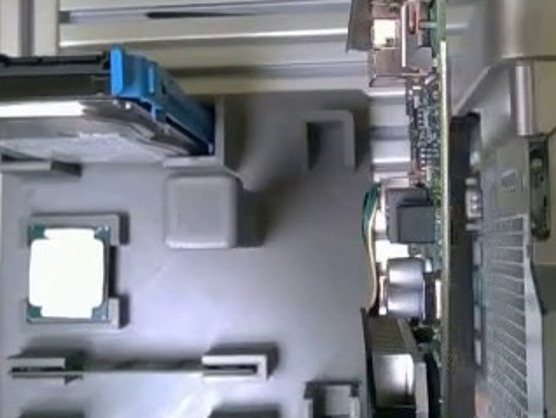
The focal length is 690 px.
I need to know: is the grey parts tray at pixel (140, 338) nearer the camera than the surface at (55, 149) is?
Answer:
no
From the camera's point of view, which is nearer: the surface at (530, 348) or the surface at (215, 385)? Use a full sentence.
Answer:
Out of the surface at (530, 348) and the surface at (215, 385), closest to the camera is the surface at (530, 348).
How far away from the viewer does the surface at (35, 270) sit? Use a full sentence.
Answer:
Along the camera's viewing axis, the surface at (35, 270) is 39.5 centimeters out.
Compute the norm of the vector from the surface at (200, 212) to the grey parts tray at pixel (140, 338). Use a full sentence.
Answer:
From the surface at (200, 212) to the grey parts tray at pixel (140, 338) it is 16.5 centimeters.
Compare the surface at (200, 212) with the surface at (226, 48): which one is closer to the camera? Use a full sentence.
Answer:
Comparing the surface at (200, 212) with the surface at (226, 48), the nearer to the camera is the surface at (200, 212).
